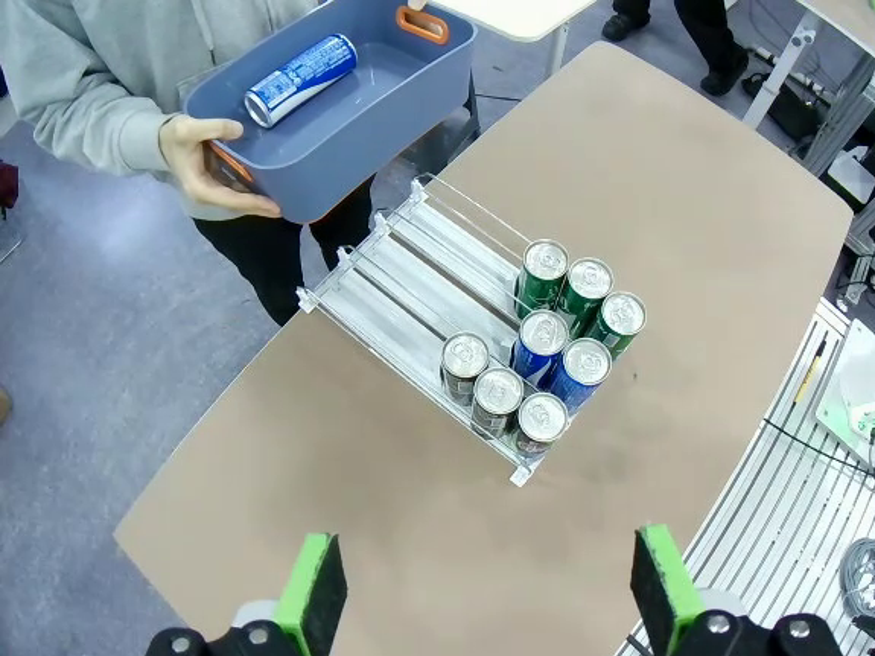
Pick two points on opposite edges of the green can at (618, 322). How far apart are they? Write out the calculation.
Real span ≈ 4.8 cm
Opposite edges: (601, 308), (635, 335)
Apparent span = sqrt((635 - 601)^2 + (335 - 308)^2) = 43 px
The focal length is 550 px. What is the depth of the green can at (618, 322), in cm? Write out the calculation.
Depth = focal length * real span / apparent span = 550 * 4.8 / 43 = 61.4 cm
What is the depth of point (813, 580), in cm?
75.7
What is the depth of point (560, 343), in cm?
56.3
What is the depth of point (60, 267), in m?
1.643
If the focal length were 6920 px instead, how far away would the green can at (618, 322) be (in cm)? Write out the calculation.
Depth = focal length * real span / apparent span = 6920 * 4.8 / 43 = 772.5 cm
